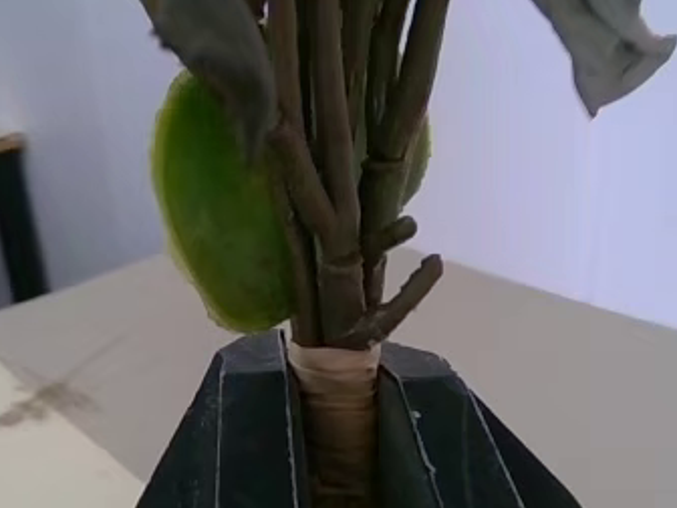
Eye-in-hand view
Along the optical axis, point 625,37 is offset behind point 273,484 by 0.027 m.
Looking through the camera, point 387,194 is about 0.081 m away.
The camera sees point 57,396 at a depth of 0.589 m.
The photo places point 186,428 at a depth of 0.075 m.
